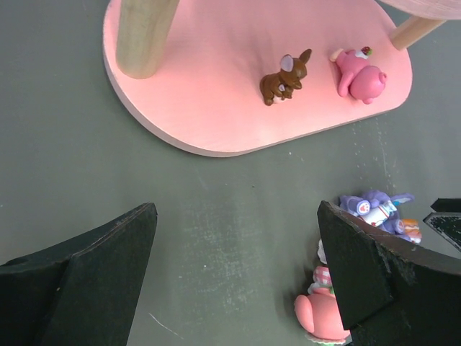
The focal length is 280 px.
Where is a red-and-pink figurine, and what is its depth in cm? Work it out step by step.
Pixel: (362, 81)
Edges: (354, 50), (367, 104)
Apparent size = √((367 - 354)² + (104 - 50)²) = 56 px
Real size ≈ 5.8 cm
Distance = focal length × real size / apparent size = 280 × 5.8 / 56 = 29.0 cm
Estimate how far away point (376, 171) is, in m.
0.34
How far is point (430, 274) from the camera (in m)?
0.06
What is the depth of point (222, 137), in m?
0.23
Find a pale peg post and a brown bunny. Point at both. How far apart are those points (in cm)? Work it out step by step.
Pale peg post: pixel (146, 19), depth ≈ 15.4 cm
Brown bunny: pixel (277, 86), depth ≈ 24.0 cm
Difference in the image plane ≈ 8.6 cm
Depth difference = 24.0 - 15.4 = 8.6 cm
Straight-line distance = √(difference in the image plane² + depth difference²) = √(8.6² + 8.6²) = 12.2 cm
